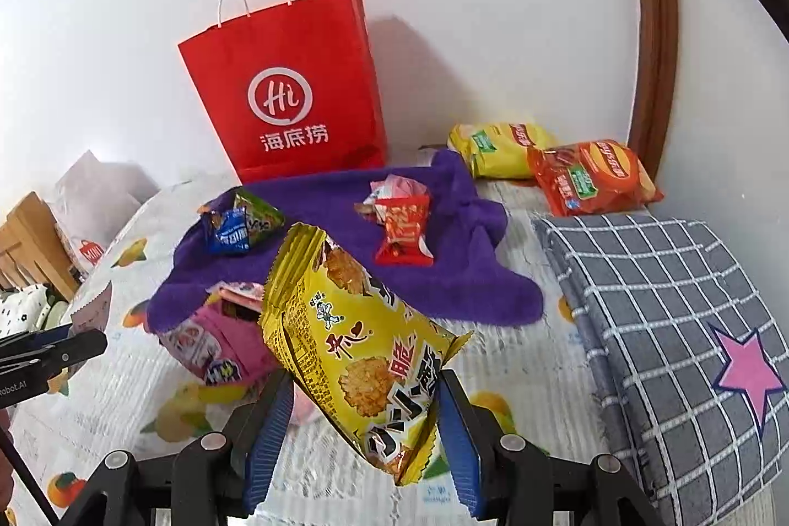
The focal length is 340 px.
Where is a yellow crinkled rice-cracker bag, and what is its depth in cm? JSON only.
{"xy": [356, 356], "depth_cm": 10.6}
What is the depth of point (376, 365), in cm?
10.6
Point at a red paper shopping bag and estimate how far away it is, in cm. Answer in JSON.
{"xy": [290, 92], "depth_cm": 36.2}
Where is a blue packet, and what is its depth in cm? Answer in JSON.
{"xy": [232, 229], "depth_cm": 35.6}
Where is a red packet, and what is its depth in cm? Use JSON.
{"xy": [403, 235], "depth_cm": 32.5}
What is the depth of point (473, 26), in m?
0.370
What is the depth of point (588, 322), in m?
0.235
